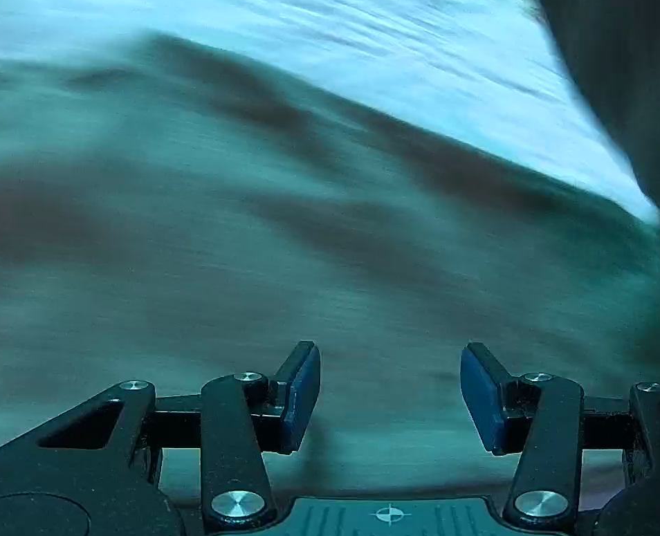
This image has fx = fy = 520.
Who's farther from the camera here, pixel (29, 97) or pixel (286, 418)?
Pixel (29, 97)
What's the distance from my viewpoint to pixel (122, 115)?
8.7 in
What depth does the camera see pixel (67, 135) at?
8.0 in
